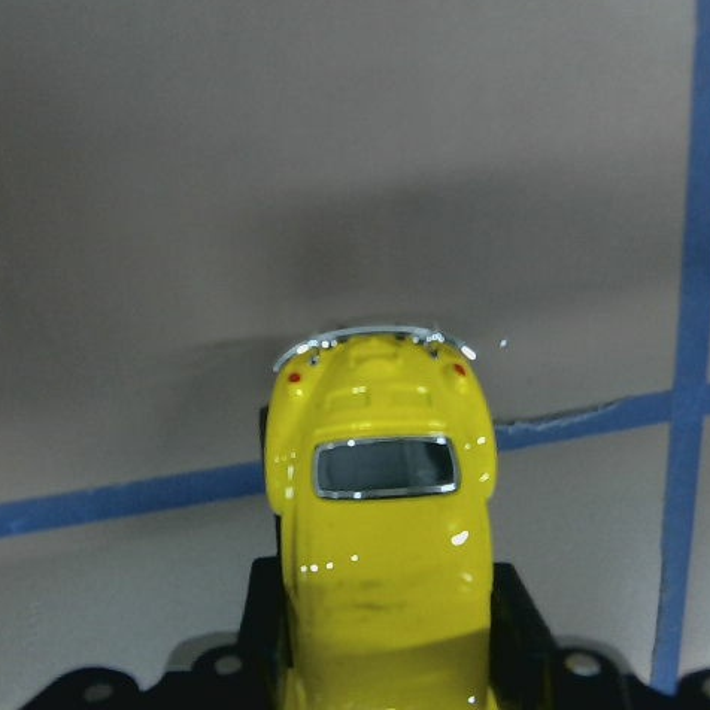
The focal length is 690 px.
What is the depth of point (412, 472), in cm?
13.2
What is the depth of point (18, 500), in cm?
17.7
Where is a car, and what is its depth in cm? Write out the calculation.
Location: (381, 442)
Endpoints: (276, 517), (487, 517)
Size in the image = 487 − 276 = 211 px
Actual size ≈ 4.1 cm
Depth = focal length × actual size ÷ size in the image = 690 × 4.1 ÷ 211 = 13.4 cm
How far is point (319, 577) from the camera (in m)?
0.129
